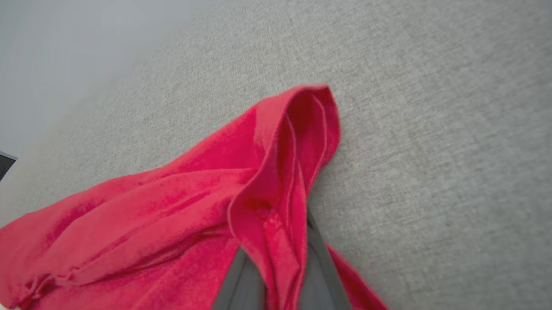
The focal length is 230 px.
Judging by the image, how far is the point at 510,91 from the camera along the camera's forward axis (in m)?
0.081

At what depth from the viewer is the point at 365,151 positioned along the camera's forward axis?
0.093 m

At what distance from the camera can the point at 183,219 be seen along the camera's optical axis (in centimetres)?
9.7

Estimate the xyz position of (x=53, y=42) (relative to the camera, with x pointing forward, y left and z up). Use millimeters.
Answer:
(575, 557, 282)

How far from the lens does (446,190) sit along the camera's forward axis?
0.076 metres

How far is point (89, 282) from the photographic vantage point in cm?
11.1

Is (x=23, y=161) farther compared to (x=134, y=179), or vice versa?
(x=23, y=161)

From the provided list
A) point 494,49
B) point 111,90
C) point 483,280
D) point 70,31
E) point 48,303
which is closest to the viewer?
point 483,280

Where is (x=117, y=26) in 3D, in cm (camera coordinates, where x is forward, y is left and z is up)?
(57.0, 38.3, 31.0)

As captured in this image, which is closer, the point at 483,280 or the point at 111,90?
the point at 483,280

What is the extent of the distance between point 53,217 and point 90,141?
9.9 centimetres

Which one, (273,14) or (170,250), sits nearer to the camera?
(170,250)

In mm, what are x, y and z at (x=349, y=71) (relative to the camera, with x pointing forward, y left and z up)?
(114, -36, 41)

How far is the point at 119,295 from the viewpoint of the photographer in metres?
0.102

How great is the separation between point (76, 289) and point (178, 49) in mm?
210

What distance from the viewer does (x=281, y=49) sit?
0.147 meters

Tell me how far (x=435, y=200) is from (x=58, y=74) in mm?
895

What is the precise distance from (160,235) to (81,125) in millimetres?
254

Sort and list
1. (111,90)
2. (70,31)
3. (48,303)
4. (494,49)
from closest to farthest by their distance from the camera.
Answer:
1. (494,49)
2. (48,303)
3. (111,90)
4. (70,31)

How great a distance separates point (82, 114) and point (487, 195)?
0.385m

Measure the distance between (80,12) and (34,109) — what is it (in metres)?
0.390

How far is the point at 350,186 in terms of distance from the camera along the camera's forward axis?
0.090 metres

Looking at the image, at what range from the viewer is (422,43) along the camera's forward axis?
10.5 cm
